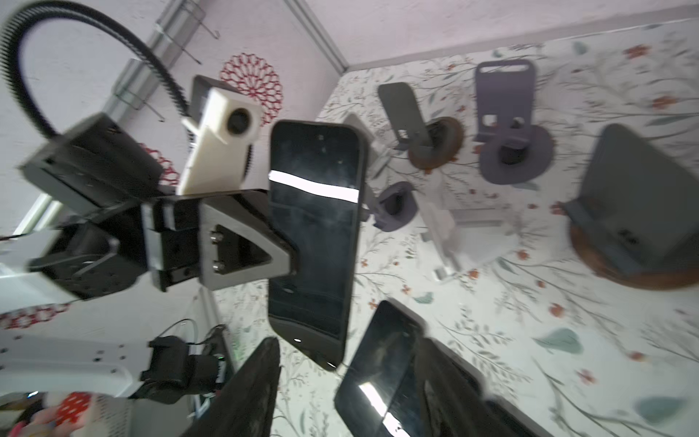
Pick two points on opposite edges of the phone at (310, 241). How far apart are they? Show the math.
Actual size: about 14.7 cm
Opposite edges: (301, 350), (321, 123)
Size in pixels = sqrt((321 - 301)^2 + (350 - 123)^2) = 228 px
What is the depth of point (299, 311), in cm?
16.9
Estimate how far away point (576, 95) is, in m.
0.297
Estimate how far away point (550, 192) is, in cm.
27.3
